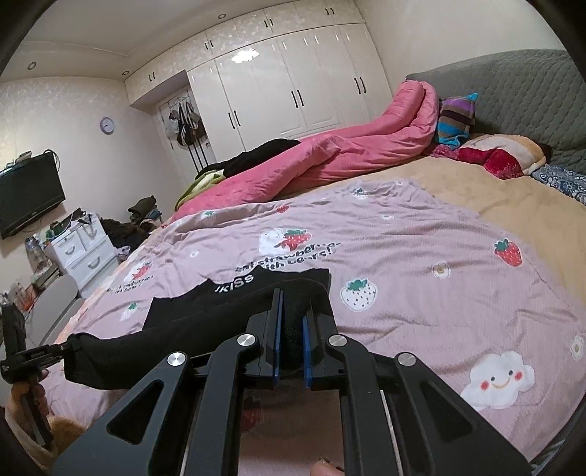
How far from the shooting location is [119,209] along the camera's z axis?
1.990 metres

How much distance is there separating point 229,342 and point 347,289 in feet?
1.046

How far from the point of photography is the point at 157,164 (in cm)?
281.7

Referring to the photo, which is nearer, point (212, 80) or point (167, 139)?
point (212, 80)

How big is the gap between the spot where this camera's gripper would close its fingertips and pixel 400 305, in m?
0.233

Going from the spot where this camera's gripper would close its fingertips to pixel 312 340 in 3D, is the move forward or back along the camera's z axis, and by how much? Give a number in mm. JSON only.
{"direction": "back", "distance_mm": 50}

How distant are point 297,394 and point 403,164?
1109mm

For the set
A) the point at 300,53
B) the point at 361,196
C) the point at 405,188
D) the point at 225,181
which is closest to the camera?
the point at 405,188

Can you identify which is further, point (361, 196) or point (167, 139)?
point (167, 139)

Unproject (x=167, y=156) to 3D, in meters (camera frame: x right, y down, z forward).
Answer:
(-2.028, -1.380, 3.087)

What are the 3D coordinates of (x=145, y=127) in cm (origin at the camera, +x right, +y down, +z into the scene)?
(-223.8, -174.2, 259.2)

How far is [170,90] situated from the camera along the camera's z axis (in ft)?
8.071

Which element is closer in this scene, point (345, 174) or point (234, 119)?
point (345, 174)

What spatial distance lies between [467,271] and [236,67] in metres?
2.970

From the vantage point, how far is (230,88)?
2.208m

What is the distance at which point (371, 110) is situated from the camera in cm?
234.3

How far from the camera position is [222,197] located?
3.192ft

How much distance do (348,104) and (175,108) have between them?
2552 millimetres

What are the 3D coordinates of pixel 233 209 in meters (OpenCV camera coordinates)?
(-0.228, -0.119, 0.853)

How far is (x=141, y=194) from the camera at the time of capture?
2407 mm

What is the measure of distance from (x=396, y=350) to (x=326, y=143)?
3.293ft

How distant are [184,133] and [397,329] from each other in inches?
141.96

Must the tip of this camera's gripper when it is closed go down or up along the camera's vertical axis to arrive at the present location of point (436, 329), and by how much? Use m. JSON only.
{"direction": "down", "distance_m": 0.079}

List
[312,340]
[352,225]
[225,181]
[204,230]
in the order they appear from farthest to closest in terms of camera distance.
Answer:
1. [225,181]
2. [204,230]
3. [352,225]
4. [312,340]

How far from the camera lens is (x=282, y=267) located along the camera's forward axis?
0.488 metres

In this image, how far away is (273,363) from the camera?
0.223 ft

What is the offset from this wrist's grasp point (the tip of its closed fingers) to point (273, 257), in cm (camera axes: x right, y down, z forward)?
(-4.4, 0.4, 41.1)
